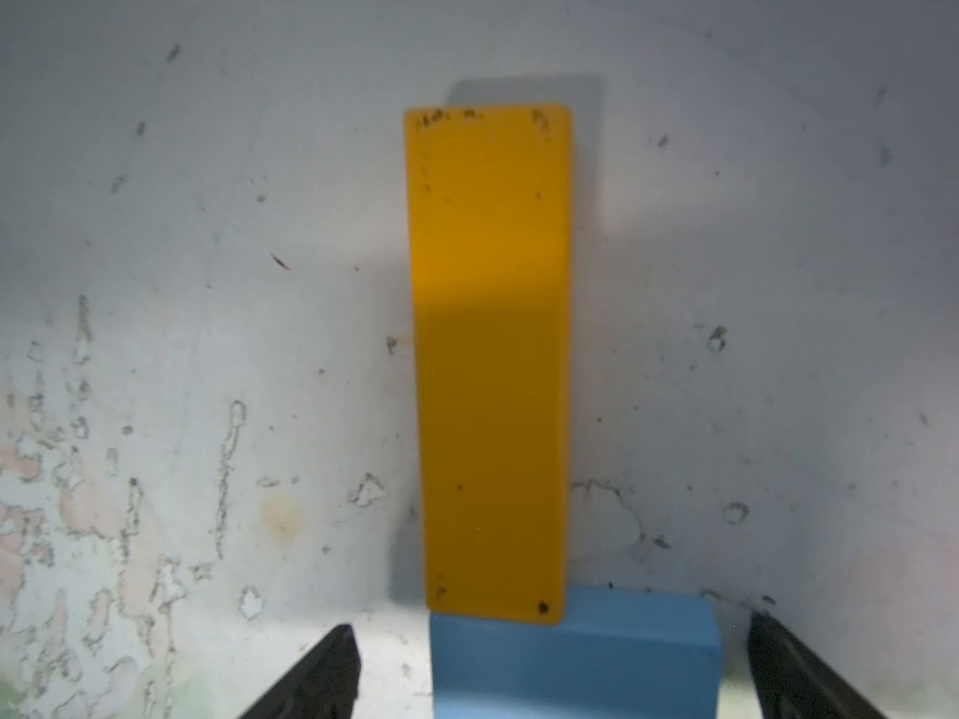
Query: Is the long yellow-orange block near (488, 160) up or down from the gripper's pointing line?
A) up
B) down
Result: A)
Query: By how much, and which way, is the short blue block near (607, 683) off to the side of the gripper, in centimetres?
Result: right by 1.3 cm
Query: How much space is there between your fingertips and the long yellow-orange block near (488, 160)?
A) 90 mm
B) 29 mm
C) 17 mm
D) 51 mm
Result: A)
